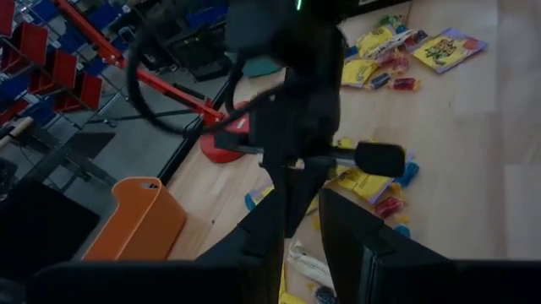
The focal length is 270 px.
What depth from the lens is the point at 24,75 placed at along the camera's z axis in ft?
10.228

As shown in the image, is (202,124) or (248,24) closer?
(248,24)

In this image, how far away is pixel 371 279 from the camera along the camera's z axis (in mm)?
60

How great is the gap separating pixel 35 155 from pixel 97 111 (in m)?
1.448

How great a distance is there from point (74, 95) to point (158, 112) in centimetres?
100.1

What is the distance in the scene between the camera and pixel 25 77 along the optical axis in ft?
10.613

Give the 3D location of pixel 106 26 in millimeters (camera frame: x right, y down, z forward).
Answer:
(-2210, -1702, 3599)

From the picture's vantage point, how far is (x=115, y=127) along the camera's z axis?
3.483m

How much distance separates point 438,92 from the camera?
15.01 inches

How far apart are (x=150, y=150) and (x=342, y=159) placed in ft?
8.761

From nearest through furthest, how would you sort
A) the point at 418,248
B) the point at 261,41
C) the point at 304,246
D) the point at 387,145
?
1. the point at 418,248
2. the point at 261,41
3. the point at 387,145
4. the point at 304,246

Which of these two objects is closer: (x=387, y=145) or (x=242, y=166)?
(x=387, y=145)

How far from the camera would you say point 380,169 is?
21.8 centimetres

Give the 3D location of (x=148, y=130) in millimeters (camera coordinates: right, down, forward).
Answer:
(-1345, -261, 2958)

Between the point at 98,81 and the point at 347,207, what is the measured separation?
13.078 feet

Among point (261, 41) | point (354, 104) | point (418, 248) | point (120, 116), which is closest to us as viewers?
point (418, 248)

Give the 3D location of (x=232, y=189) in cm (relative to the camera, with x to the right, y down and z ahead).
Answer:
(-6.7, 5.8, 45.3)

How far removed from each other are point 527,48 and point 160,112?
320.2 centimetres

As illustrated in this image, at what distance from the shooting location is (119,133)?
332.5 cm

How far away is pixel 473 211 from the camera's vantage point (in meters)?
0.264

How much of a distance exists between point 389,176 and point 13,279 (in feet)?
8.325

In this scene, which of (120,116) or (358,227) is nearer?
(358,227)

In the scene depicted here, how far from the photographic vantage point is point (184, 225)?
448mm
